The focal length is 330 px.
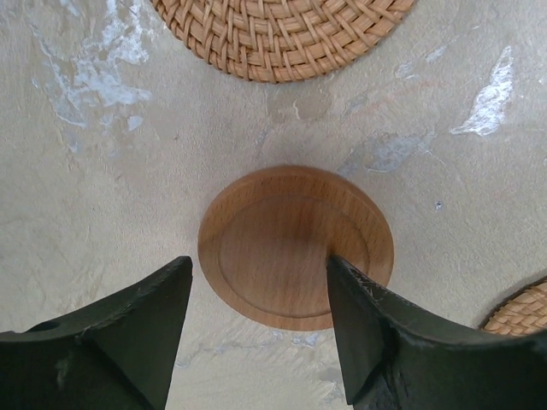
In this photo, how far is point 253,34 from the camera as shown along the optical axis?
0.112 meters

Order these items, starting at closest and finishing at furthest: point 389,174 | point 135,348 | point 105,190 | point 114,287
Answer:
point 135,348, point 389,174, point 105,190, point 114,287

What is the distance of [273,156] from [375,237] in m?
0.055

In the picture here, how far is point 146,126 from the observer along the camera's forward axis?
139mm

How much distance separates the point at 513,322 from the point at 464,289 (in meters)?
0.026

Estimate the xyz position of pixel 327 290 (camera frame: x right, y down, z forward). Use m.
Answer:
(0.024, 0.040, 0.159)

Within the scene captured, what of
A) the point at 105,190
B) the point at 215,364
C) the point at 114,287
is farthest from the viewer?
the point at 215,364

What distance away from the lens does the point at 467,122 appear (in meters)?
0.122

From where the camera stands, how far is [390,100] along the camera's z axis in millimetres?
122

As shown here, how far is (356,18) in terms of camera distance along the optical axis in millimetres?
107

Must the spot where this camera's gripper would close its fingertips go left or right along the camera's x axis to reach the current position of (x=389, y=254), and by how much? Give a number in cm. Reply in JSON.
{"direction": "right", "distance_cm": 5.7}

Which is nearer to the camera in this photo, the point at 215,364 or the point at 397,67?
the point at 397,67

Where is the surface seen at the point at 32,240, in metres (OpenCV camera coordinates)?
(-0.133, 0.018, 0.179)

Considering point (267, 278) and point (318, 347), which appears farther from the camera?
point (318, 347)

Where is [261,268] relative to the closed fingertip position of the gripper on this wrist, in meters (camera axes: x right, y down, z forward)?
(0.000, 0.004, 0.010)

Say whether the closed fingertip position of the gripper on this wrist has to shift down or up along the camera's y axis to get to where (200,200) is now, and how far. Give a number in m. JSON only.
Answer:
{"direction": "up", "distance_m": 0.028}

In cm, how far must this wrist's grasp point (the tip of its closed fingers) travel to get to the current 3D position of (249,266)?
1.2

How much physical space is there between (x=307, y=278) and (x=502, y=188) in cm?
9.1

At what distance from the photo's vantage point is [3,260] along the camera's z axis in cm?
18.9

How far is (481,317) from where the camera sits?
0.163 m

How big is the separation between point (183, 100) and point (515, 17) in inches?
4.65

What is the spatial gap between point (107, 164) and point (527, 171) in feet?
0.577

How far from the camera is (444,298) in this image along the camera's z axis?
16.1 centimetres

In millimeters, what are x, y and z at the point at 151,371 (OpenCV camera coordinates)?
(-38, 49, 99)

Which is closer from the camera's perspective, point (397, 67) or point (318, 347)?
point (397, 67)

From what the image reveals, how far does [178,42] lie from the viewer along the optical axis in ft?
0.400

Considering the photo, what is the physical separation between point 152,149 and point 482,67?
5.13 inches
